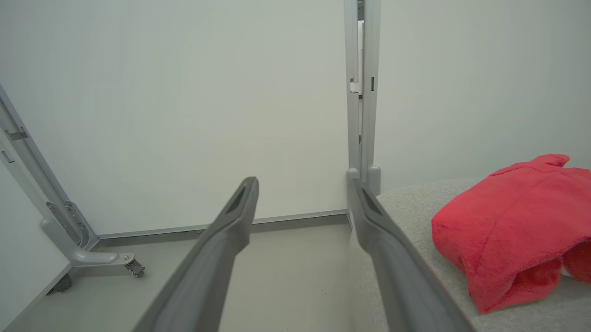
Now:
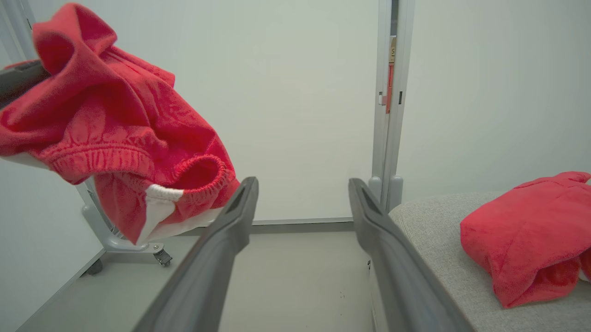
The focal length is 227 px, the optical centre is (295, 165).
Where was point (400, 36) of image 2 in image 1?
[368, 19]
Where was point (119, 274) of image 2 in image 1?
[90, 288]
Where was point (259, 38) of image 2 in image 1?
[217, 26]
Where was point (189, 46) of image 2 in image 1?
[141, 38]
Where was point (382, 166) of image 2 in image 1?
[358, 156]
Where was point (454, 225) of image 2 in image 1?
[427, 218]
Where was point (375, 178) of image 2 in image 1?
[352, 169]
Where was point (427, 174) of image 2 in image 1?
[405, 162]
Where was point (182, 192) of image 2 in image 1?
moved
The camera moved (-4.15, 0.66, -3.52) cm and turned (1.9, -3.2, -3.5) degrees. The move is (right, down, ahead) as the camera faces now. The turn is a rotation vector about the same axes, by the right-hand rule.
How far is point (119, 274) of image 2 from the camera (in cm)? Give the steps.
Match in image 1: (90, 288)
Lens distortion: too large to triangulate
Depth ~ 75.7 cm
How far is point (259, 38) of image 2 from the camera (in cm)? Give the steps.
Match in image 1: (217, 26)
Lens distortion: small
Corrected for the turn = (217, 26) rotated by (-1.9, 3.2, 3.5) degrees = (240, 34)
Disparity in x = 240 - 259 = -19 px
Pixels from centre = 240 - 295 = -55 px
Depth = (focal length * move right - pixels from centre * move ahead) / disparity = (227 * (-4.15) - (-55) * (-3.52)) / (-19) = (-942.05 - 193.6) / (-19) = -1135.65 / (-19) = 59.8 cm
